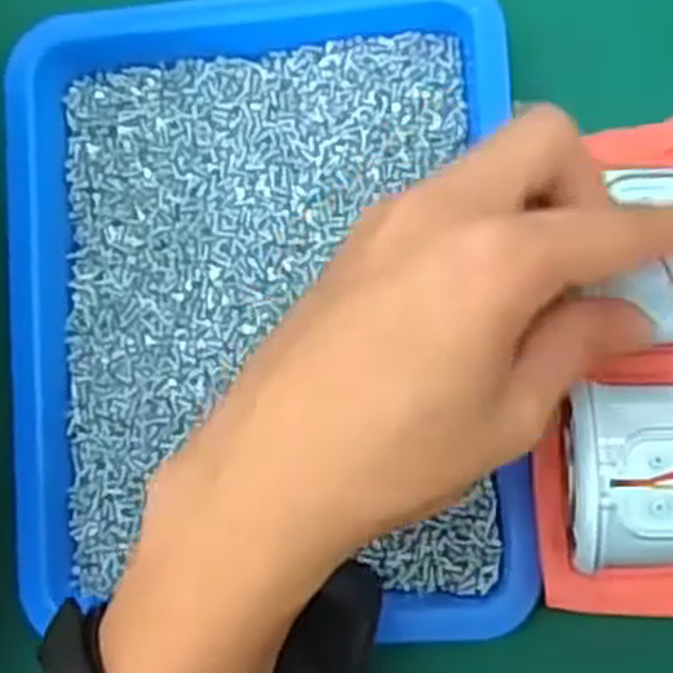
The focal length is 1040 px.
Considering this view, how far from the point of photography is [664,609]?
301mm

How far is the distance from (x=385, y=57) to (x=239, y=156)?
0.204 ft

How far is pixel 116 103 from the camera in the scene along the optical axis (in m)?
0.380

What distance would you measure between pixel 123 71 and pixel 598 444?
0.217 m

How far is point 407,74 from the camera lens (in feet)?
1.183

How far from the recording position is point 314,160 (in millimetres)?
368

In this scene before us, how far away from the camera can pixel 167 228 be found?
0.374 meters

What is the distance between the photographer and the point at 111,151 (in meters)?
0.379

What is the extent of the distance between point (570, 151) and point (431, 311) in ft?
0.203

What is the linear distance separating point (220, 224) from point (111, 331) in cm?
5.5

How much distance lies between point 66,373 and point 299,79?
0.435 feet

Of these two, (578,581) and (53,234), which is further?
(53,234)

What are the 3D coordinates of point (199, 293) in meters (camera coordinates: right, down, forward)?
(-0.048, -0.015, 0.369)

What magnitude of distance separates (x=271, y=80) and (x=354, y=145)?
39mm

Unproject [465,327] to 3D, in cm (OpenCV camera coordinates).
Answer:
(2.9, -0.2, 23.0)

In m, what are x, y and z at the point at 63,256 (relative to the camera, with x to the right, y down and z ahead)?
(-0.098, -0.029, 0.375)

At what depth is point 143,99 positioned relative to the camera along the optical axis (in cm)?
37.9

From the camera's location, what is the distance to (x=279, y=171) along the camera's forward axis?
0.371 m

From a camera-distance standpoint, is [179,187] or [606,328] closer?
[606,328]

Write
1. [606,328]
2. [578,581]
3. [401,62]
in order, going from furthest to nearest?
[401,62]
[578,581]
[606,328]

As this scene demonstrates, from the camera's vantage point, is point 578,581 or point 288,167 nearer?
point 578,581

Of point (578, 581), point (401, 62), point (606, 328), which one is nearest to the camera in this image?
point (606, 328)

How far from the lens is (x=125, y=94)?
0.380 meters
